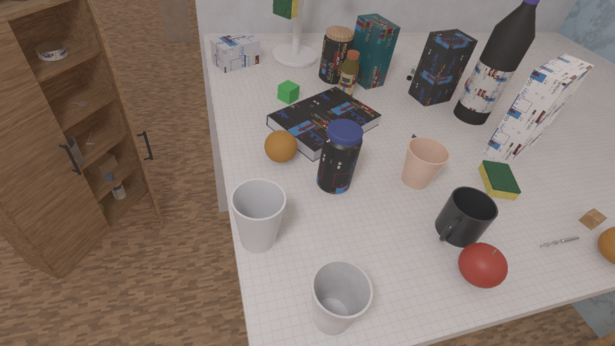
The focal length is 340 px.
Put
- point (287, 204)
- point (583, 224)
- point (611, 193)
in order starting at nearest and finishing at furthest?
point (287, 204) < point (583, 224) < point (611, 193)

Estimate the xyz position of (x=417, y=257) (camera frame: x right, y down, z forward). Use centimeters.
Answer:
(19.0, 14.5, 58.2)

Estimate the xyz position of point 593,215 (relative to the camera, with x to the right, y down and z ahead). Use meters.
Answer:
(0.562, 0.084, 0.664)

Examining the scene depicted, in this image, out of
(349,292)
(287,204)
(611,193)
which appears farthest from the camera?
(611,193)

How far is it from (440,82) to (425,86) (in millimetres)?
39

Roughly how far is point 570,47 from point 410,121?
1.065 metres

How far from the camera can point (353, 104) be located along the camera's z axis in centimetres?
85.0

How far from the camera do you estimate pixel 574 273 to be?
1.951 feet

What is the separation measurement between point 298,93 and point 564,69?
0.578 meters

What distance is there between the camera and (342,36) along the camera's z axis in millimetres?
874

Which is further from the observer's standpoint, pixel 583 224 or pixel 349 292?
pixel 583 224

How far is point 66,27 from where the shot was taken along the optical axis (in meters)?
1.237

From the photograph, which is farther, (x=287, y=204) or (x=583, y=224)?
(x=583, y=224)

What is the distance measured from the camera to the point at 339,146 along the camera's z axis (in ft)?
1.899

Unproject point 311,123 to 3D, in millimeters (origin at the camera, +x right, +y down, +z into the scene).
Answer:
(10, -112, 773)

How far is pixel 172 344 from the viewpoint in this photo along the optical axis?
4.244ft

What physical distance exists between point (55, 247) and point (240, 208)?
3.993 feet

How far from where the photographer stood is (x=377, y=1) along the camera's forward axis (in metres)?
1.198

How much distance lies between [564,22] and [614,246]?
1340mm

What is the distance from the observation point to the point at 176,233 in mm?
1644

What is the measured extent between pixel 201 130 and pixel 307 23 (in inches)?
49.85

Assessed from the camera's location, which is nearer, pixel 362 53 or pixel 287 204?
pixel 287 204

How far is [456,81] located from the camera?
92.7 cm
